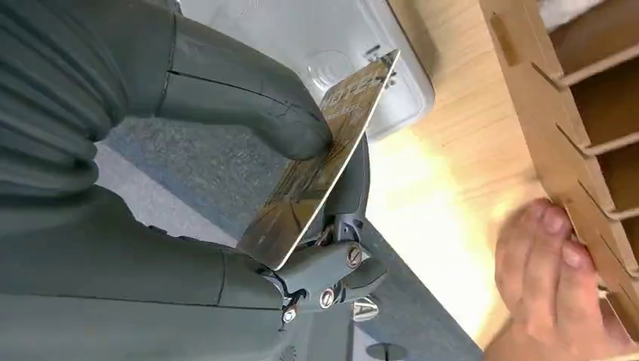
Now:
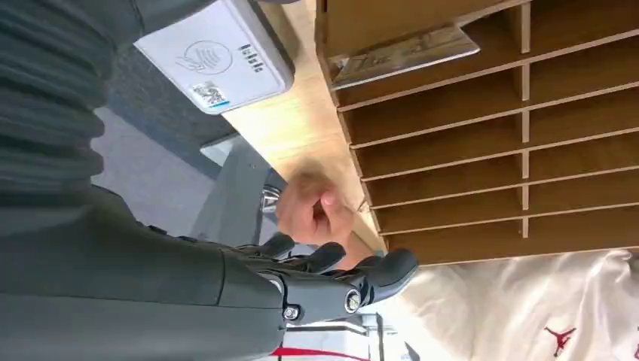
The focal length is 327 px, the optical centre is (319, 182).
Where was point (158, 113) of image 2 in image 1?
[250, 218]
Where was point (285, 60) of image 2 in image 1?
[425, 74]
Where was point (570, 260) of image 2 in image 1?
out of view
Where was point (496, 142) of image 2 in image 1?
out of view
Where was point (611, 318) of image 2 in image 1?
out of view
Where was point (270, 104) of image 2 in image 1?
[392, 151]
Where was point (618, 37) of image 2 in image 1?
out of view
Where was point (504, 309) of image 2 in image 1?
out of view
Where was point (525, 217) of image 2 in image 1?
out of view
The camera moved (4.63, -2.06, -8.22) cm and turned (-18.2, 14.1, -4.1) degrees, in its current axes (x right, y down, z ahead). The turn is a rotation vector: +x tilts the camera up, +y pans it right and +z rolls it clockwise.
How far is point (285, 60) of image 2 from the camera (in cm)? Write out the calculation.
Match in image 1: (425, 74)
Lens distortion: small
With the camera's turn undone = (425, 74) rotated by (18.2, -14.1, 4.1) degrees = (363, -43)
Disparity in y = -43 − 60 = -103 px
Pixels from centre = -43 − 182 = -225 px
Depth = (focal length × move down − pixels from centre × move ahead) / disparity = (327 × (-2.06) − (-225) × (-8.22)) / (-103) = (-673.62 − 1849.5) / (-103) = -2523.12 / (-103) = 24.5 cm
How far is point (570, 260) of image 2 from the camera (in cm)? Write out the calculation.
Match in image 1: out of view, so can't triangulate
Estimated depth ≈ 66.5 cm
